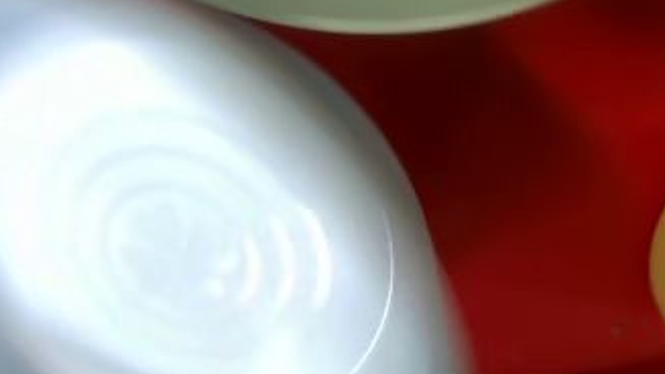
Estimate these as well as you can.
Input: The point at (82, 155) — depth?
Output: 13.6 centimeters
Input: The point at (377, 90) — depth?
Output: 13.5 centimeters
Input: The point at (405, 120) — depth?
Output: 13.7 centimeters
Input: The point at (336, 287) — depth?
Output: 14.1 centimeters
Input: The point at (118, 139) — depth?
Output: 13.4 centimeters
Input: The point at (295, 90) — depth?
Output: 13.2 centimeters
